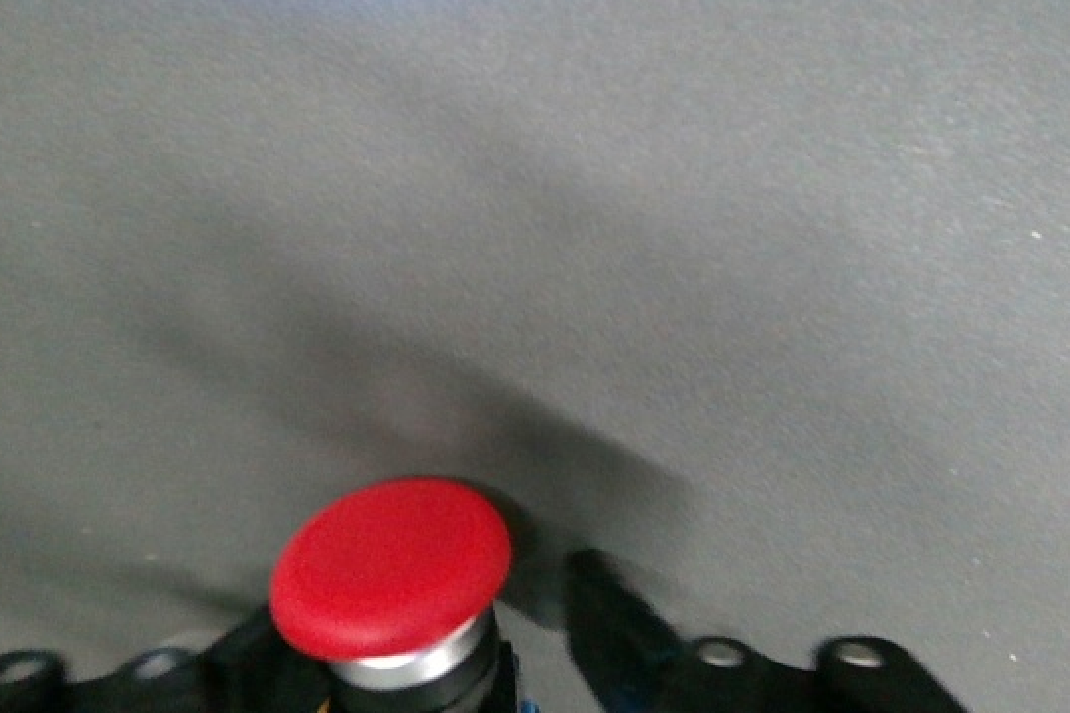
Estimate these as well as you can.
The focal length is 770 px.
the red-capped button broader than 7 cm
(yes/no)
No

